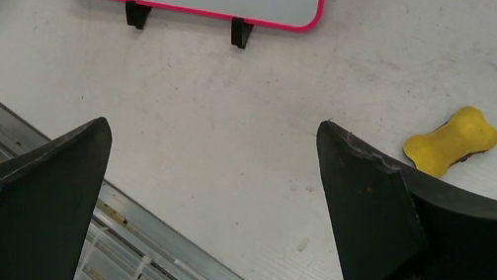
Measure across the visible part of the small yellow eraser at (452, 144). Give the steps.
Real size ≈ 3.4 cm
Opposite edges: (441, 125), (462, 161)
Size in the image = √((462 − 441)² + (161 − 125)²) = 42 px
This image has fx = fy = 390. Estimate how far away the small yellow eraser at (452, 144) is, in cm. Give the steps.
Depth = focal length × real size / size in the image = 390 × 3.4 / 42 = 31.6 cm
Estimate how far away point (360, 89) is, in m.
0.391
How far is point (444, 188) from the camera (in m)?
0.084
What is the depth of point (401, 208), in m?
0.078
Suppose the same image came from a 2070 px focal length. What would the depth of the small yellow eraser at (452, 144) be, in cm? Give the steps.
Depth = focal length × real size / size in the image = 2070 × 3.4 / 42 = 167.6 cm
